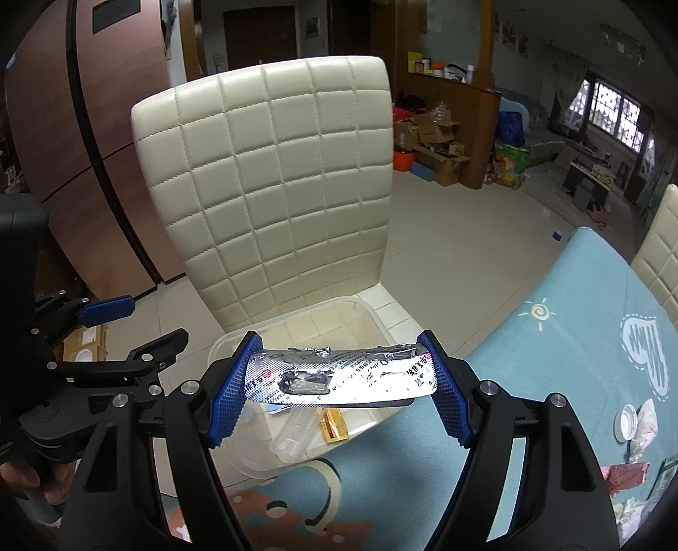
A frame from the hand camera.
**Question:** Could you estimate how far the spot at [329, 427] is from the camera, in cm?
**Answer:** Around 38.4 centimetres.

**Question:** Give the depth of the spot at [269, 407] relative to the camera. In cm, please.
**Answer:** It's about 42.4 centimetres away.

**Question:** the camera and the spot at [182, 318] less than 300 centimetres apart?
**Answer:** yes

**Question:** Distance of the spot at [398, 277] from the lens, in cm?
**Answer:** It's roughly 126.4 centimetres from the lens.

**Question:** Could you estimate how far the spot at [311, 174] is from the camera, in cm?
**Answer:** 38.0 centimetres or so.

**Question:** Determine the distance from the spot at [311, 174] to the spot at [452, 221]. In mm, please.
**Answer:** The distance is about 1444 millimetres.

